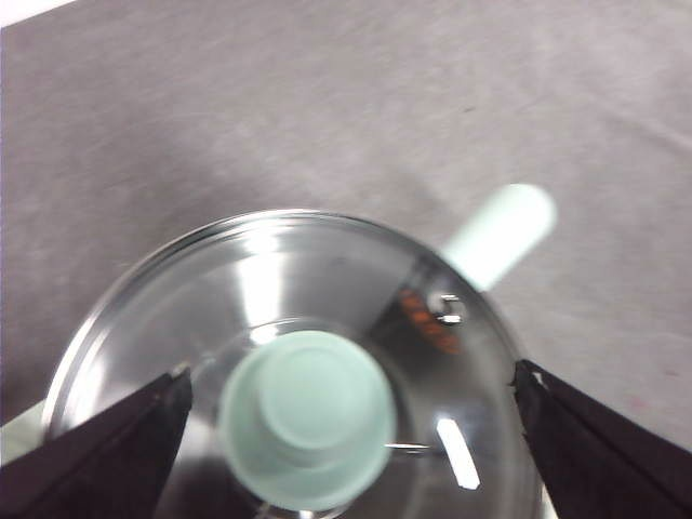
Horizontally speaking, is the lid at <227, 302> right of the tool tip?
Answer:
no
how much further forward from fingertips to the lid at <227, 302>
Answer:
8.3 centimeters more.
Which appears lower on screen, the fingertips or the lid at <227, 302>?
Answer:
In the 2D image, the fingertips appear lower than the lid at <227, 302>.
